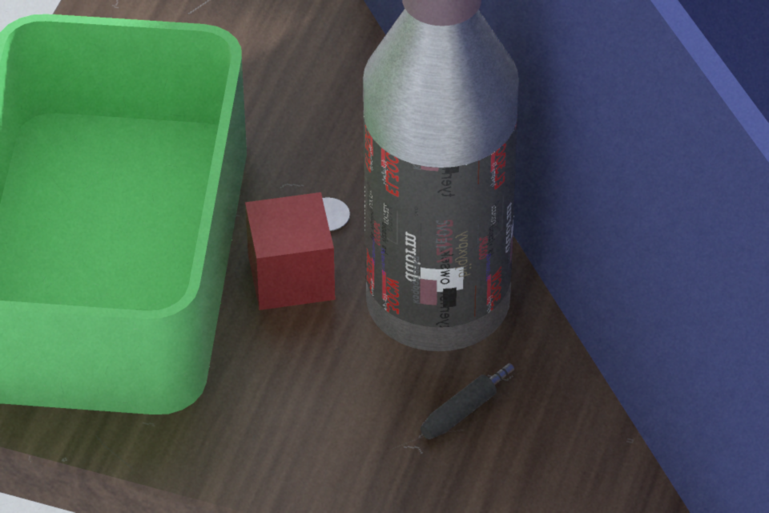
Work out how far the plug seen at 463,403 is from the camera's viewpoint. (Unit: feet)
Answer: 4.1 feet
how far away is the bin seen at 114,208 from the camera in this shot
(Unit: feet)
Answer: 4.3 feet
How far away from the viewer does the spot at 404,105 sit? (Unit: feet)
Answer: 3.8 feet
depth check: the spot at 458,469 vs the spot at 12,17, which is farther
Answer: the spot at 12,17
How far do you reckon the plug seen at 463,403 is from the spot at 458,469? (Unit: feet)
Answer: 0.1 feet
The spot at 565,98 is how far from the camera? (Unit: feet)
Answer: 3.9 feet
